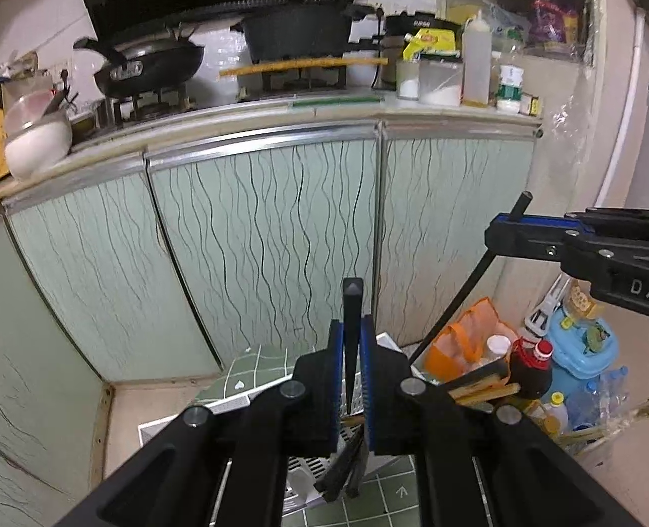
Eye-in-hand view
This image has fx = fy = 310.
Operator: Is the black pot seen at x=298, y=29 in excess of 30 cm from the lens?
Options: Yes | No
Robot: Yes
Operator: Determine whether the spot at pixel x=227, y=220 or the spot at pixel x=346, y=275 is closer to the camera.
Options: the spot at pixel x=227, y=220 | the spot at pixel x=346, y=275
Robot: the spot at pixel x=227, y=220
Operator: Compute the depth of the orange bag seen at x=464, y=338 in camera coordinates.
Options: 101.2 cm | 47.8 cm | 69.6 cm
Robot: 69.6 cm
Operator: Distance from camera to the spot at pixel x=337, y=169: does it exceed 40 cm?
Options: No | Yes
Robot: Yes
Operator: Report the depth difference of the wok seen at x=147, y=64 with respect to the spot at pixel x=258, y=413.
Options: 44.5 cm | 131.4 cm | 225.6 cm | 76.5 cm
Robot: 44.5 cm
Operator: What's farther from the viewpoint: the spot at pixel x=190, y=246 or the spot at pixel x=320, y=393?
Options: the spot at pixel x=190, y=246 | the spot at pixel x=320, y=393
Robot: the spot at pixel x=190, y=246
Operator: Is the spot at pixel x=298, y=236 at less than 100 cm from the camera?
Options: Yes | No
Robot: Yes
